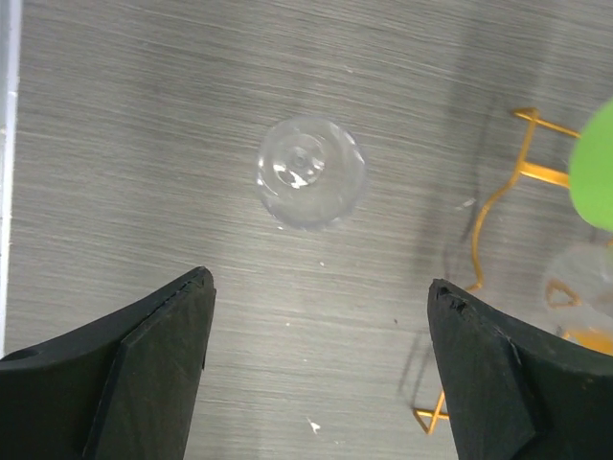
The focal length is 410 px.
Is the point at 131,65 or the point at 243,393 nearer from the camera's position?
the point at 131,65

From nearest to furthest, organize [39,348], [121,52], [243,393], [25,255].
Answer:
[39,348]
[121,52]
[25,255]
[243,393]

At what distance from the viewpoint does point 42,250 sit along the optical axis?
15.87 inches

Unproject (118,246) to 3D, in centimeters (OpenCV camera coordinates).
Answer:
(-18.0, 1.6, 40.7)

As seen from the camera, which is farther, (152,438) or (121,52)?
(121,52)

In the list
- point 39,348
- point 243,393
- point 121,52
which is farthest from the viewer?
point 243,393

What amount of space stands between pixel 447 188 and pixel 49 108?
378 mm

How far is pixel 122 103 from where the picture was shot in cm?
38.0

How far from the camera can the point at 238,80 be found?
0.381m

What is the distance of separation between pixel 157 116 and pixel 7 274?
209 mm

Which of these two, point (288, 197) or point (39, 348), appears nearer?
point (39, 348)

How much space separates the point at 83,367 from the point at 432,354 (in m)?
0.437

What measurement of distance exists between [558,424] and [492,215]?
395mm

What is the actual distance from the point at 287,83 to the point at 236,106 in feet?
0.171

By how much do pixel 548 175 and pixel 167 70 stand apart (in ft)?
1.183

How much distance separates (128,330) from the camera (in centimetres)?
9.0

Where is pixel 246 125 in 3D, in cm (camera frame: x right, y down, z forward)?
(-5.5, -9.8, 39.0)

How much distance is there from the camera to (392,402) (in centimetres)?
46.3

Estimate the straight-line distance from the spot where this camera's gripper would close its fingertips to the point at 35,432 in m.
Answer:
0.099

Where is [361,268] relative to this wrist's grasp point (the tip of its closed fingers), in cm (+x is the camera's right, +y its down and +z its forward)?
(5.2, 2.1, 27.7)

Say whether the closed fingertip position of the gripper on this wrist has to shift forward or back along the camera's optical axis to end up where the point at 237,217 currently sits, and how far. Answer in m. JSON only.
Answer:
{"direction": "forward", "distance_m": 0.259}

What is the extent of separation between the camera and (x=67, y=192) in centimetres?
39.3

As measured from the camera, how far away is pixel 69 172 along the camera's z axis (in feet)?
1.279

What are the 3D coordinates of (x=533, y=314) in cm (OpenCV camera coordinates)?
(25.7, 9.6, 45.1)

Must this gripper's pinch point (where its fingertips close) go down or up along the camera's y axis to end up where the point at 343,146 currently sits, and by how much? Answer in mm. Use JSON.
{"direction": "up", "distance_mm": 99}

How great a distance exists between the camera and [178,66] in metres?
0.376

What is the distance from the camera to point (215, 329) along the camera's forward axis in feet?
1.414
